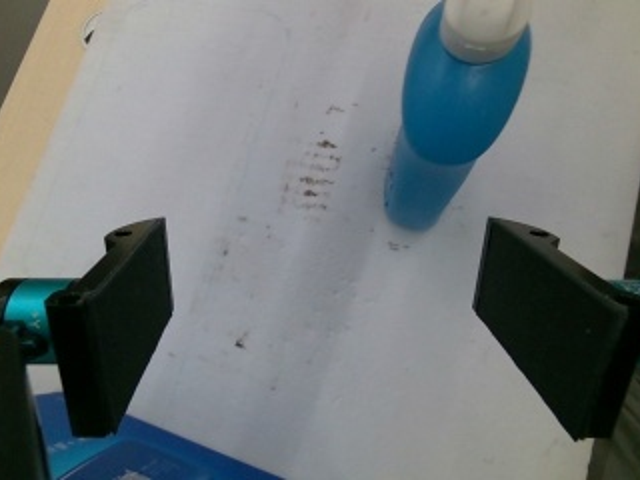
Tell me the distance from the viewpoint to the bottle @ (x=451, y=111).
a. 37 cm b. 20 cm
b
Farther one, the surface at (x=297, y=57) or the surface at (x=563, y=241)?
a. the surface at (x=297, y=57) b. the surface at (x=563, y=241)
a
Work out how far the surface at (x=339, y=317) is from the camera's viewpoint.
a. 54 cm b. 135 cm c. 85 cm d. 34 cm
d
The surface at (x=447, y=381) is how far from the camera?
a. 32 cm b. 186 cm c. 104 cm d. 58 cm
a
